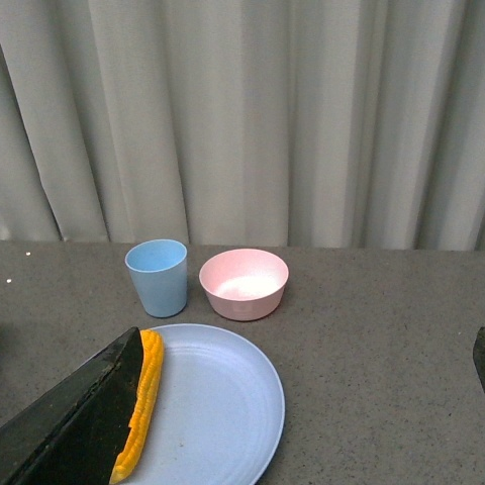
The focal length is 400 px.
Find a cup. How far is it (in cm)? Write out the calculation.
Location: (169, 288)
Endpoints: (156, 239), (156, 316)
Span in the image = 316 − 239 = 77 px
True span ≈ 10.2 cm
Depth = focal length × true span / span in the image = 400 × 10.2 / 77 = 53.0 cm
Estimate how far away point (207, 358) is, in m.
0.457
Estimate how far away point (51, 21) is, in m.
0.528
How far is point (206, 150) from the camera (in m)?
0.614
